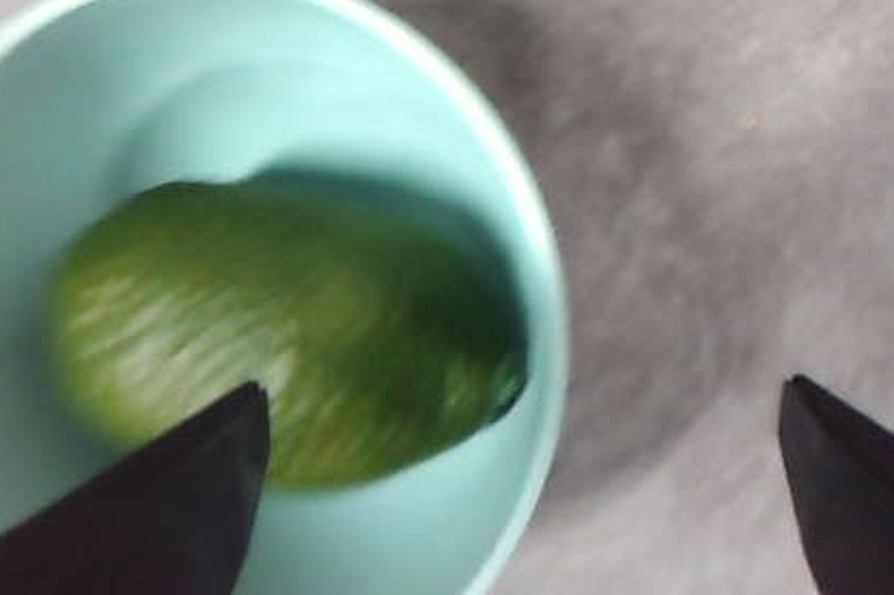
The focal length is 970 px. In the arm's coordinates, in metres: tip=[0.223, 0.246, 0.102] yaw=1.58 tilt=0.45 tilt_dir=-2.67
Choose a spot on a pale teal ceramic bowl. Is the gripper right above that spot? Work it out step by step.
Pale teal ceramic bowl: pixel (201, 72)
Spot straight below the gripper: (563, 376)
Offset right in the picture ≈ -0.076 m
Offset up in the picture ≈ 0.051 m
Picture right, in the arm's axes = (cos(yaw), sin(yaw)) = (cos(1.58), sin(1.58)) = (-0.009, 1.000)
Picture up, in the arm's axes = (-sin(yaw), cos(yaw)) = (-1.000, -0.009)
Move = offset right · picture right + offset up · picture up = -0.076 · (-0.009, 1.000) + 0.051 · (-1.000, -0.009) = (-0.050, -0.076) m
New position = tip + move = (0.223, 0.246) + (-0.050, -0.076) = (0.173, 0.170) m
Length of the move = √((-0.050)² + (-0.076)²) = 0.091 m
Lined up (within 0.02 m)? 0.091 ≥ 0.02, so no
